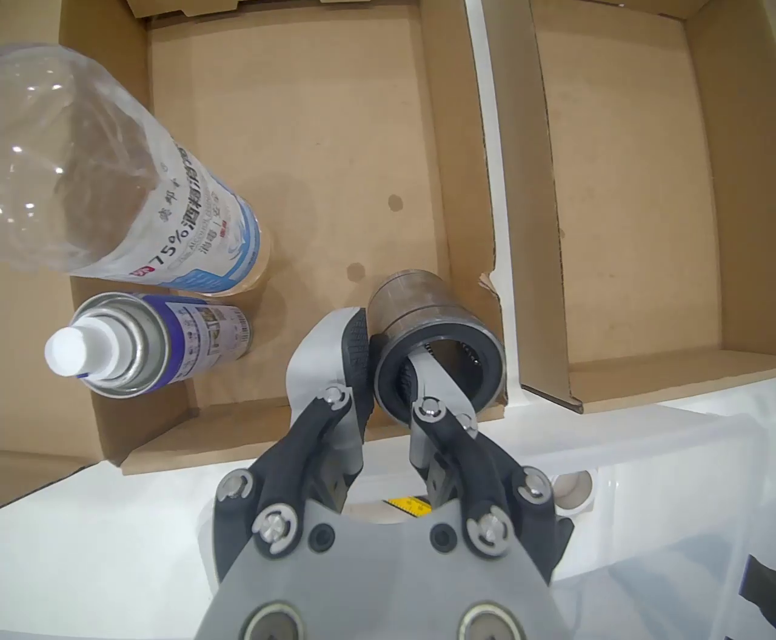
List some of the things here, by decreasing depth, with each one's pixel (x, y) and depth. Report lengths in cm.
yellow tape measure: [416, 507], 21.8 cm
brown cardboard box: [353, 132], 20.2 cm

